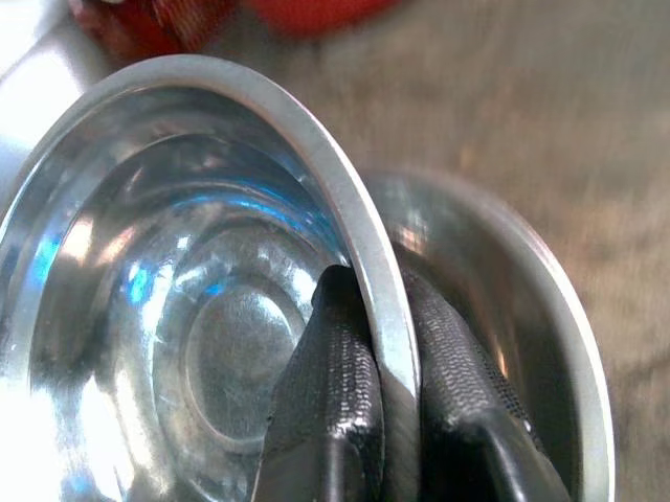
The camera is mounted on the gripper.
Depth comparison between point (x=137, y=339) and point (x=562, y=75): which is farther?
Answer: point (x=562, y=75)
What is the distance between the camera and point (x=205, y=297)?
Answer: roughly 140 mm
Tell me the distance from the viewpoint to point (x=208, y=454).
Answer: roughly 130 mm
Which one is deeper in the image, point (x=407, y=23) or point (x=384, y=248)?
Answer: point (x=407, y=23)
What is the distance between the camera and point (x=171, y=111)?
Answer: roughly 109 mm
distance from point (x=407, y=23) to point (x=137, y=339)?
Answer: roughly 265 mm
